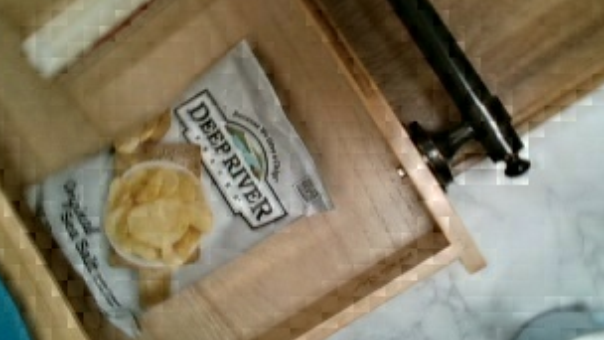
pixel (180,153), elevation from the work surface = 3 in
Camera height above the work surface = 18 in
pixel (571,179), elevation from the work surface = 0 in
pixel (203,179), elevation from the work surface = 3 in
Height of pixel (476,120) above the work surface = 3 in
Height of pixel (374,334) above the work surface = 0 in
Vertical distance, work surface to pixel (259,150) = 2 in
